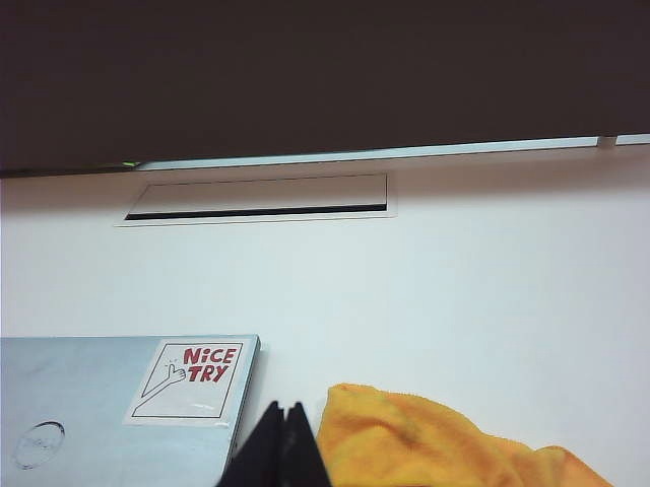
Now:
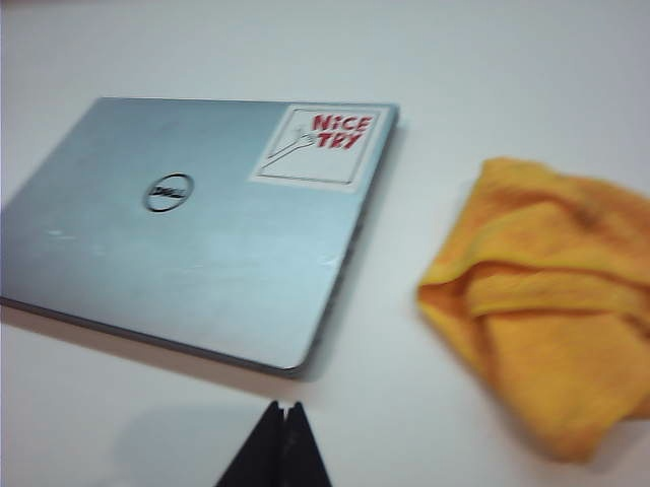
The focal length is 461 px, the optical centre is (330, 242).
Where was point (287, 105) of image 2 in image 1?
[160, 339]
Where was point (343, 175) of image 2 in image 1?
[213, 409]
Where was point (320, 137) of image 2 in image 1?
[190, 371]
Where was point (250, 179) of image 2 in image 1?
[123, 421]
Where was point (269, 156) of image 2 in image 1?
[142, 395]
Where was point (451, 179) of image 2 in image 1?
[308, 399]
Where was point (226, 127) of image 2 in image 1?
[100, 366]
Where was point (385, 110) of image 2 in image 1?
[248, 340]
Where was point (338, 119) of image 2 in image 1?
[207, 351]
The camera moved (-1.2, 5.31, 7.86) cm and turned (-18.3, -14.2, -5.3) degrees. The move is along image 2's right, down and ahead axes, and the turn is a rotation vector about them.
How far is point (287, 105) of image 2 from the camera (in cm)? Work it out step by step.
Match in image 1: (160, 339)
Lens distortion: small
Without the rotation = (160, 339) rotated by (18.3, 14.2, 5.3) degrees = (282, 178)
Disparity in y = 178 - 105 = 73 px
Pixels from centre = 178 - 242 = -64 px
Depth = (focal length × move down - pixels from centre × move ahead) / disparity = (461 × 5.31 - (-64) × 7.86) / 73 = (2447.91 - (-503.04)) / 73 = 2950.95 / 73 = 40.4 cm
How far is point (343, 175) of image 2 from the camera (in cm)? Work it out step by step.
Match in image 1: (213, 409)
Lens distortion: small
Without the rotation = (213, 409) rotated by (18.3, 14.2, 5.3) degrees = (327, 247)
Disparity in y = 247 - 175 = 72 px
Pixels from centre = 247 - 242 = 5 px
Depth = (focal length × move down - pixels from centre × move ahead) / disparity = (461 × 5.31 - 5 × 7.86) / 72 = (2447.91 - 39.3) / 72 = 2408.61 / 72 = 33.5 cm
